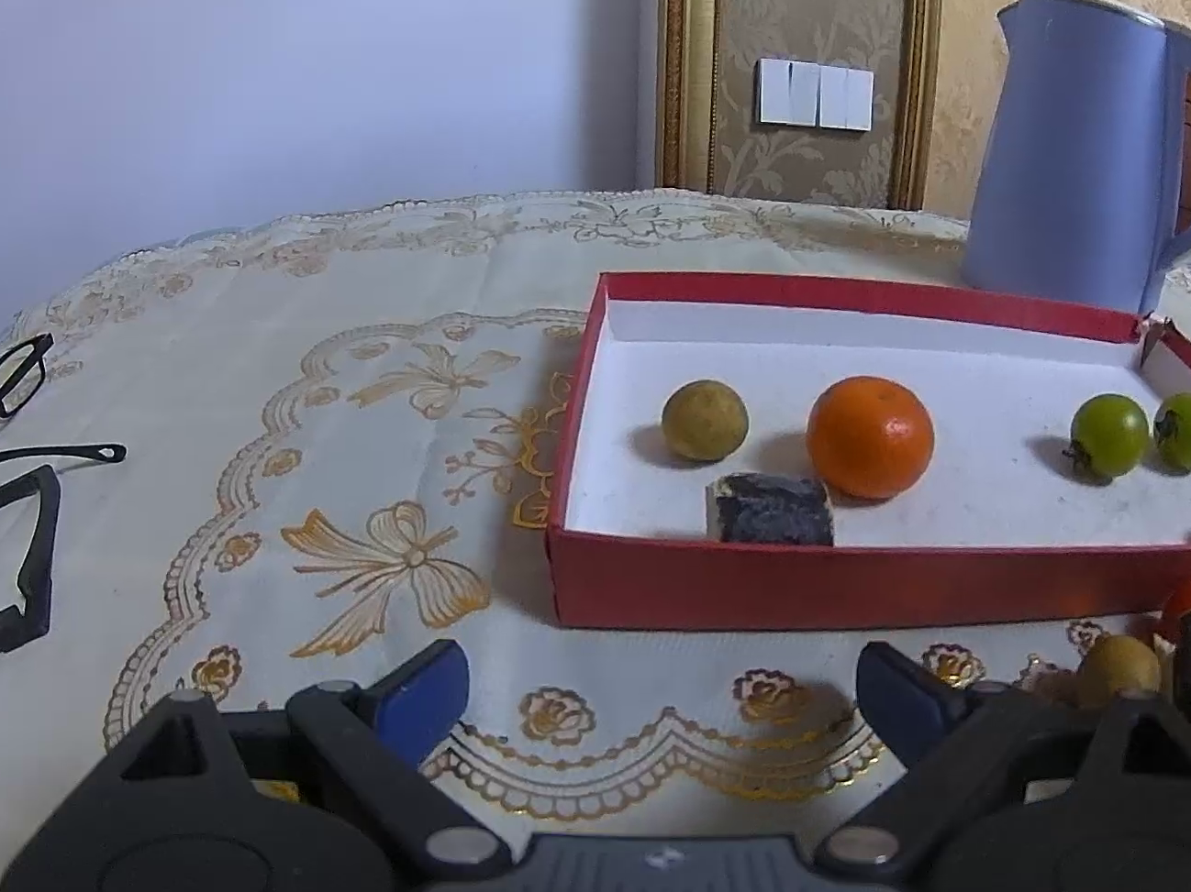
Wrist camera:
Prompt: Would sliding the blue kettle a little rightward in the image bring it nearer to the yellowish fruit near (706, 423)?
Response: no

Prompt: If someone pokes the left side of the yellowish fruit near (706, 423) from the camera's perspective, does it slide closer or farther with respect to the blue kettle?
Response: closer

